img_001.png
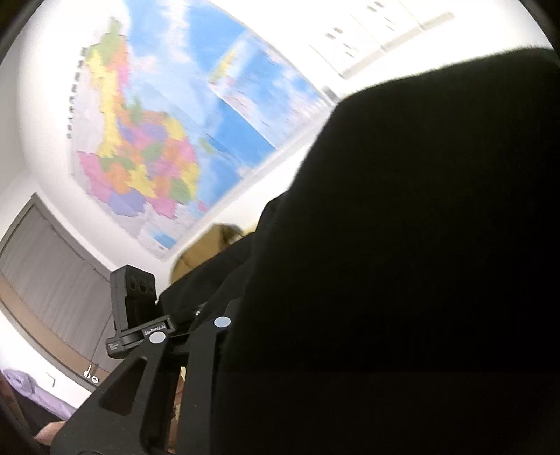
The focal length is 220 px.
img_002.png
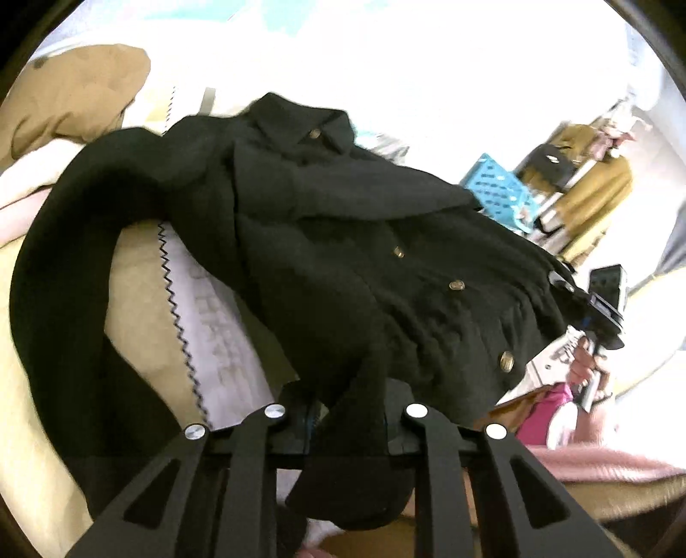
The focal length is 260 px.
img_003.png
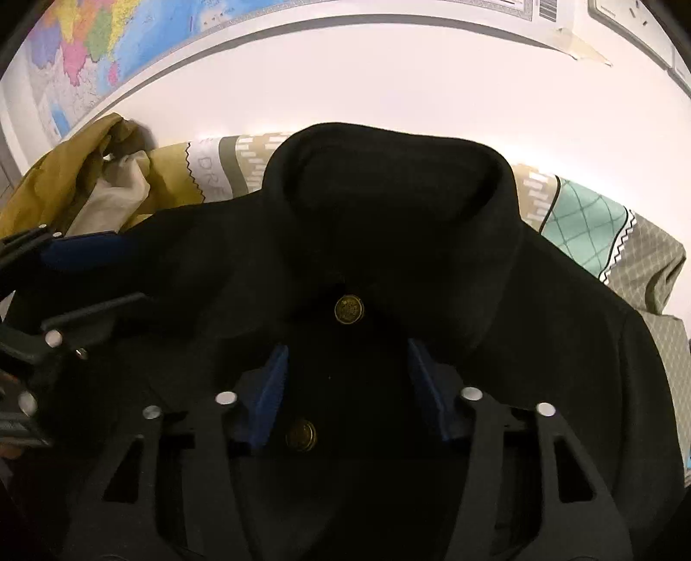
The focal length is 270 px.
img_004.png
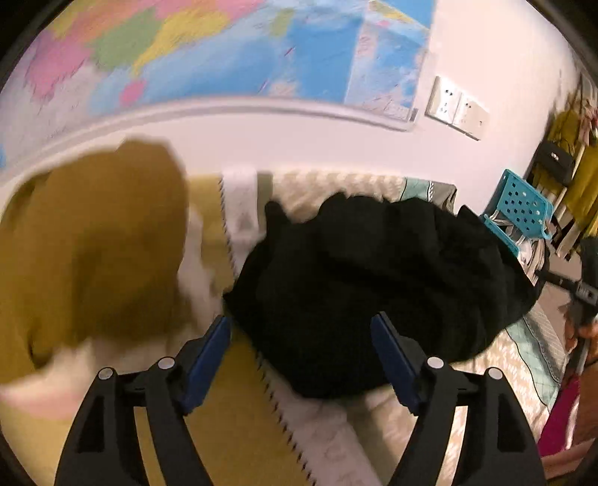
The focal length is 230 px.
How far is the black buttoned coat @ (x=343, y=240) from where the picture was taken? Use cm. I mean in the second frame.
approx. 24 cm

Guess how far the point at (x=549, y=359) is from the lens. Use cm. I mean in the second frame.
approx. 152 cm

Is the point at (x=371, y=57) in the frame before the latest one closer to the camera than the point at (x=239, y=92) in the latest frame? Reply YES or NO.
YES

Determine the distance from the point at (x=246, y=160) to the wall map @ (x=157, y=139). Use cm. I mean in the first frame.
approx. 26 cm

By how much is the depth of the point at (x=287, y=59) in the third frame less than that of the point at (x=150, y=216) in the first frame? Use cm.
56 cm

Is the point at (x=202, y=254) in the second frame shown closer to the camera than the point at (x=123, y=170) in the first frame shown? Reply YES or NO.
YES

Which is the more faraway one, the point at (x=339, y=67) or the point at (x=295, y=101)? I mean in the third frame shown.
the point at (x=295, y=101)

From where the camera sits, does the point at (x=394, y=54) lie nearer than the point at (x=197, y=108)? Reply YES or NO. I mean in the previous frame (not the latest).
YES

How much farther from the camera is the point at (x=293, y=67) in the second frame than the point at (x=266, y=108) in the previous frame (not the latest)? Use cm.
16 cm

